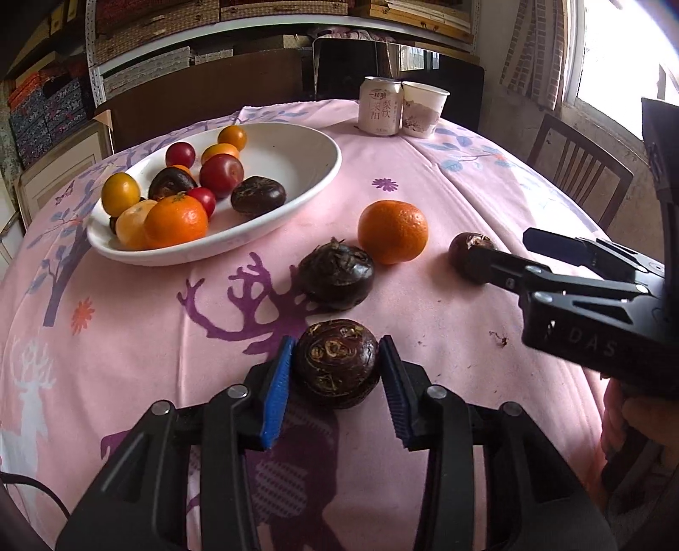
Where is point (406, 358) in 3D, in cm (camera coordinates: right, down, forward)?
(3.8, 4.3, 13.2)

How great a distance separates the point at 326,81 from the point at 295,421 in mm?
1118

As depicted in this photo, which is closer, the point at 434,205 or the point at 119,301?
the point at 119,301

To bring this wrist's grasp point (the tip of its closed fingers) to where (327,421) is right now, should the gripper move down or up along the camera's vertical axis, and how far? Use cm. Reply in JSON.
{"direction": "down", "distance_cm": 3.2}

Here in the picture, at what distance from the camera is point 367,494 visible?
0.283 feet

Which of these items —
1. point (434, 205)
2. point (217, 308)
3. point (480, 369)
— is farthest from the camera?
point (434, 205)

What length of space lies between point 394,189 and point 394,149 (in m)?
0.11

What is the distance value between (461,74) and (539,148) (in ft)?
2.48

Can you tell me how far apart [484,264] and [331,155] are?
0.536 ft

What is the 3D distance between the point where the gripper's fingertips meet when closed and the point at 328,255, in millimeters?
48

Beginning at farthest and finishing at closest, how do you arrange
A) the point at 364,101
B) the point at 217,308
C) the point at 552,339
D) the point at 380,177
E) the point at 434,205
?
the point at 364,101, the point at 380,177, the point at 434,205, the point at 217,308, the point at 552,339

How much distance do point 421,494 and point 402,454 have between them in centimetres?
2.4

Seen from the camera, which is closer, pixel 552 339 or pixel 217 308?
pixel 552 339

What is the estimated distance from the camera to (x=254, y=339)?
0.14 m

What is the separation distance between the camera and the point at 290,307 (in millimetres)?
150

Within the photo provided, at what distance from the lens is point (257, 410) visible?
7.2 cm

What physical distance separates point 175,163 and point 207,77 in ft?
2.81

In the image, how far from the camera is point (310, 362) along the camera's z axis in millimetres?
104

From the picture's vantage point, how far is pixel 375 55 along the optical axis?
176.3cm

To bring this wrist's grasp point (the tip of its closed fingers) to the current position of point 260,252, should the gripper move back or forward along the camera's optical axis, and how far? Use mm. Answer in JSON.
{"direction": "forward", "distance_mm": 46}

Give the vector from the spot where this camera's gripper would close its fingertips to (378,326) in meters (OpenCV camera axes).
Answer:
(0.024, -0.008, 0.013)

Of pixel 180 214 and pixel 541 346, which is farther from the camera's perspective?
pixel 180 214

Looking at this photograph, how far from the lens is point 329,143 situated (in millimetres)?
236

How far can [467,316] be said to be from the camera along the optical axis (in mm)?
150

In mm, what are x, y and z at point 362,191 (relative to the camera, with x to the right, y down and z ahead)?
(24, -81, 235)

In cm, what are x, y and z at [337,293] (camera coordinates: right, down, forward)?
(0.1, 0.8, 13.5)

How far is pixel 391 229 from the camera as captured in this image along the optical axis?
0.488ft
